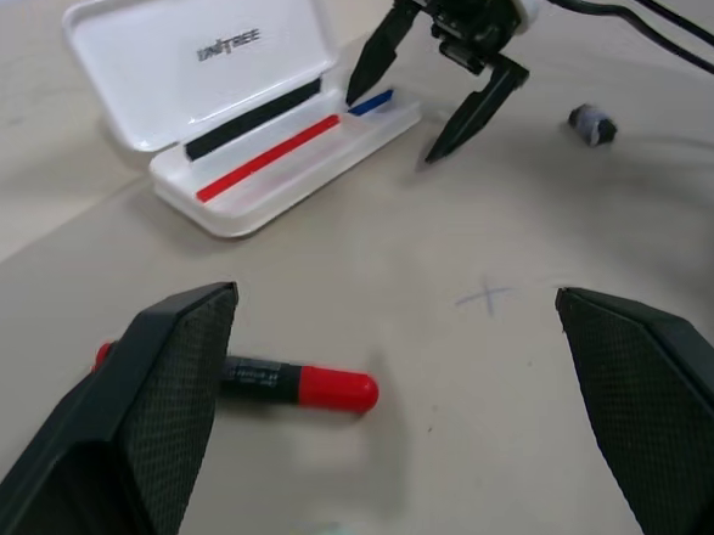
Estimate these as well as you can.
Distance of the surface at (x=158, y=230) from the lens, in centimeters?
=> Estimated at 27.9 cm.
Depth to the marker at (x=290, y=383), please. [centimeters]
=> Somewhere near 20.1 cm.
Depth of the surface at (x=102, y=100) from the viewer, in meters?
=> Its depth is about 0.291 m.
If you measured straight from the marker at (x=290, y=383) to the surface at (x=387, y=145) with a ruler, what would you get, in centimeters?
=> approx 19.5 cm
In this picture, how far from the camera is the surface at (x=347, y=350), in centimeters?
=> The camera is 22.3 cm from the surface at (x=347, y=350).
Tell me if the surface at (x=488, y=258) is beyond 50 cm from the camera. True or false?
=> false
